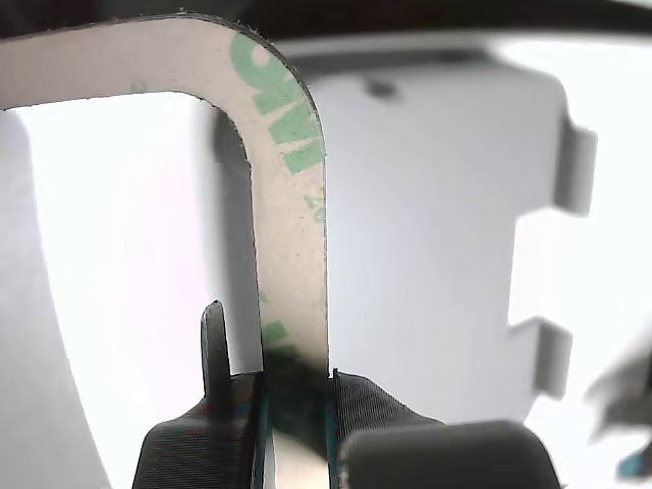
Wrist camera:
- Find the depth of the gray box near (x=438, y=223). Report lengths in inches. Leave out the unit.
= 13.0
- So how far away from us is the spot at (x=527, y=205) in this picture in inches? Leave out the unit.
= 14.2
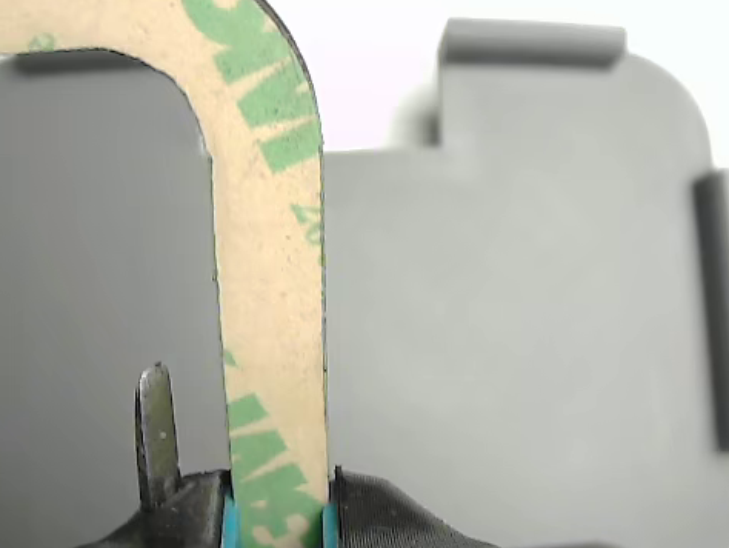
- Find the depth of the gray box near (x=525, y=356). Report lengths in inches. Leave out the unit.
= 12.2
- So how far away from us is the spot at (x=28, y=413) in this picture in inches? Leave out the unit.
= 12.0
